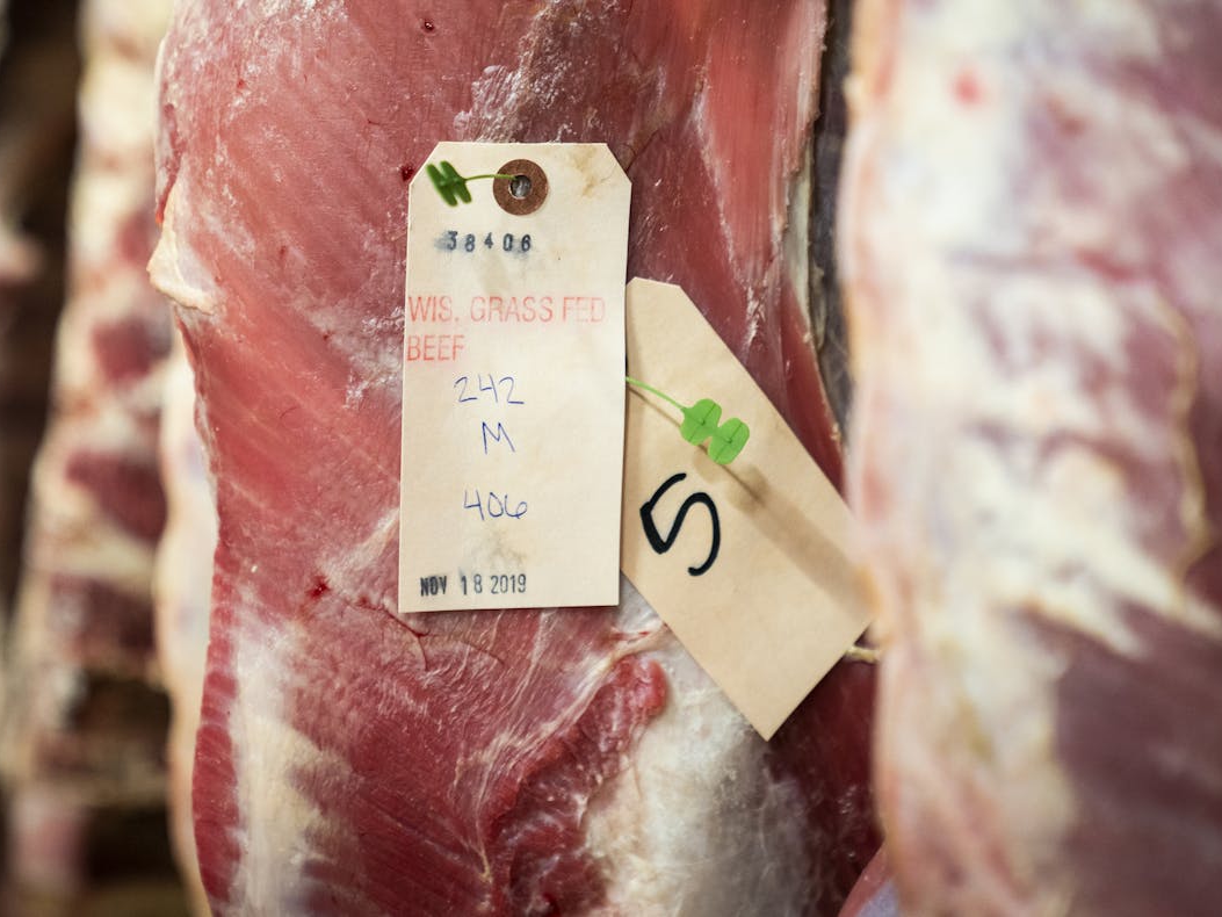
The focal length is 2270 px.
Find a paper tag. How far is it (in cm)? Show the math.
Pixel: (515, 382)
Edges: (499, 607), (528, 144)
Size in the image = √((528 − 499)² + (607 − 144)²) = 464 px
Actual size ≈ 12.0 cm
Distance from the camera = focal length × actual size ÷ size in the image = 2270 × 12.0 ÷ 464 = 58.7 cm
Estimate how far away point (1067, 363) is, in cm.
52.4
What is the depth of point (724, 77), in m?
0.61
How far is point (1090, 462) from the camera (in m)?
0.52
